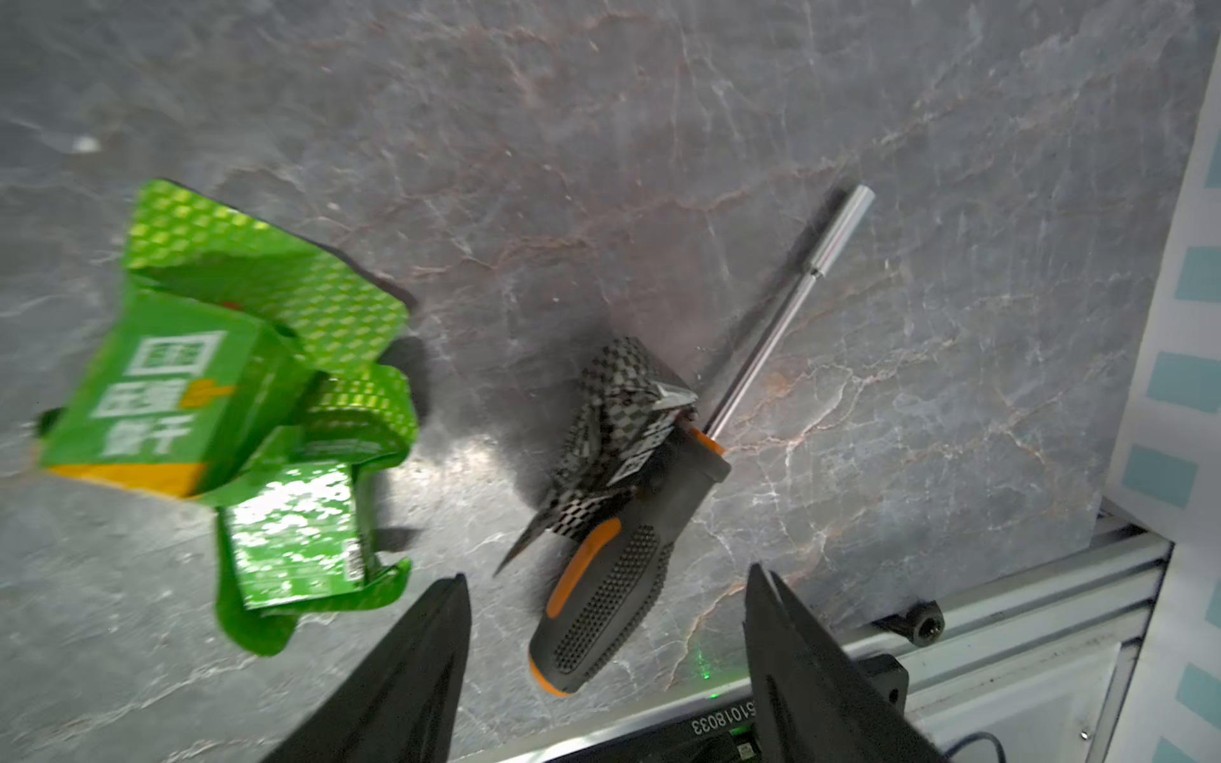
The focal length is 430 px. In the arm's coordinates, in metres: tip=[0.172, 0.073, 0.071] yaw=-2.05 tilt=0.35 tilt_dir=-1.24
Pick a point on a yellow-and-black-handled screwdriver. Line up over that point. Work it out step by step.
Yellow-and-black-handled screwdriver: pixel (612, 581)
Spot straight below the gripper: (568, 504)
Offset right in the image ≈ 0.013 m
Offset up in the image ≈ -0.023 m
Image right, in the arm's axes = (cos(yaw), sin(yaw)) = (cos(-2.05), sin(-2.05)) = (-0.461, -0.887)
Image up, in the arm's axes = (-sin(yaw), cos(yaw)) = (0.887, -0.461)
Move = offset right × image right + offset up × image up = 0.013 × (-0.461, -0.887) + (-0.023) × (0.887, -0.461) = (-0.026, -0.001) m
Goal = tip + move = (0.172, 0.073) + (-0.026, -0.001) = (0.146, 0.072) m
Distance to move = √((-0.026)² + (-0.001)²) = 0.026 m
Lined up to begin with (within 0.02 m)? 0.026 ≥ 0.02, so no
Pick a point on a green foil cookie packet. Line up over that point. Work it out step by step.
Green foil cookie packet: pixel (239, 406)
Spot straight below the gripper: (568, 504)
Offset right in the image ≈ -0.079 m
Offset up in the image ≈ 0.040 m
Image right, in the arm's axes = (cos(yaw), sin(yaw)) = (cos(-2.05), sin(-2.05)) = (-0.461, -0.887)
Image up, in the arm's axes = (-sin(yaw), cos(yaw)) = (0.887, -0.461)
Move = offset right × image right + offset up × image up = -0.079 × (-0.461, -0.887) + 0.040 × (0.887, -0.461) = (0.072, 0.052) m
Goal = tip + move = (0.172, 0.073) + (0.072, 0.052) = (0.244, 0.125) m
Distance to move = √(0.072² + 0.052²) = 0.089 m
Lined up to begin with (within 0.02 m)? 0.089 ≥ 0.02, so no
